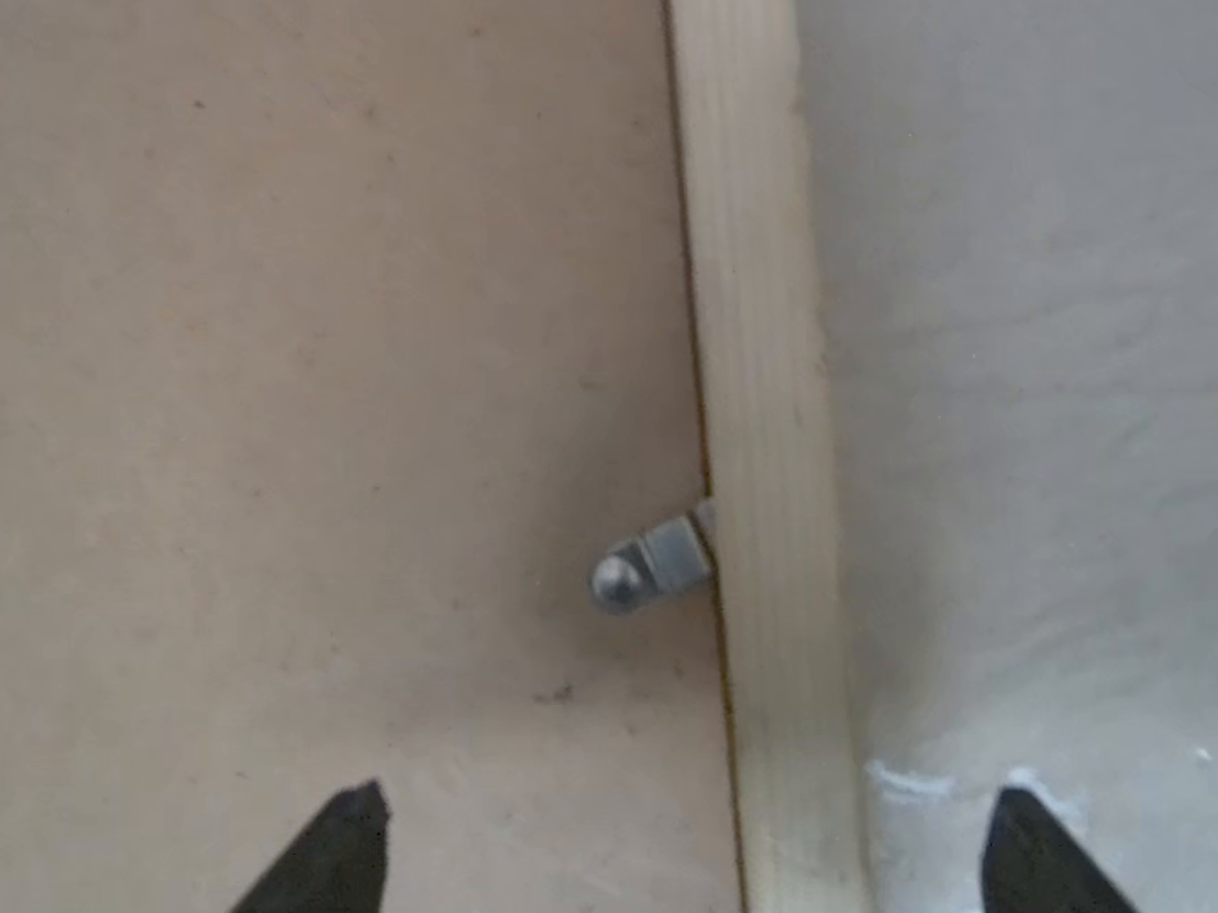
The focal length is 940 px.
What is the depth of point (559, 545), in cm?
13.2
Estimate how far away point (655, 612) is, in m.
0.13
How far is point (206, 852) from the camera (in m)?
0.14
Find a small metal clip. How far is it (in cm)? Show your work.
Position in the image: (663, 559)
Edges: (594, 596), (711, 538)
Size in the image = sqrt((711 - 594)**2 + (596 - 538)**2) = 131 px
True size ~ 1.8 cm
Distance = focal length * true size / size in the image = 940 * 1.8 / 131 = 12.9 cm
